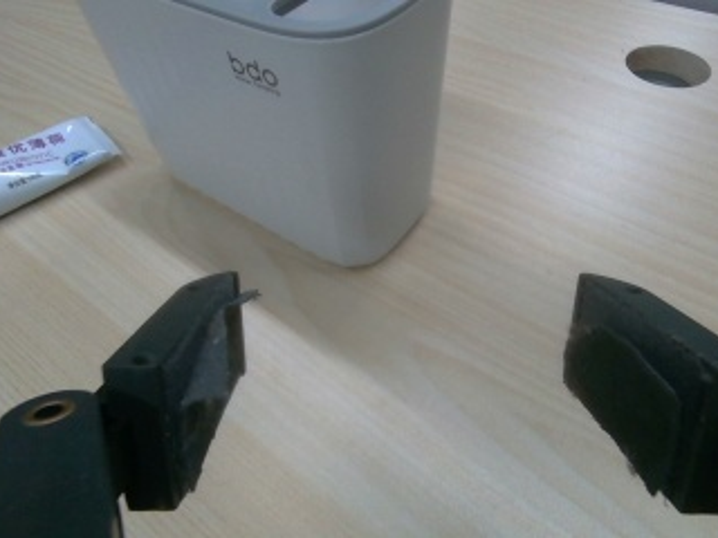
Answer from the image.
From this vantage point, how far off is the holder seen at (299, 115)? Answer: 16.1 cm.
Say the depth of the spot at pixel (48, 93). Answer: 32.7 cm.
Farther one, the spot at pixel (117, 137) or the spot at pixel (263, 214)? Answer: The spot at pixel (117, 137).
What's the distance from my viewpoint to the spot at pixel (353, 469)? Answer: 17.5 cm.
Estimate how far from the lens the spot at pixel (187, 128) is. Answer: 21.3 cm.
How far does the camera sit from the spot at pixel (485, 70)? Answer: 31.8 cm.
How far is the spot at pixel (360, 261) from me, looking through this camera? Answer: 21.8 cm.
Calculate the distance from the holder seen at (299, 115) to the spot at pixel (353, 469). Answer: 12.5 cm.
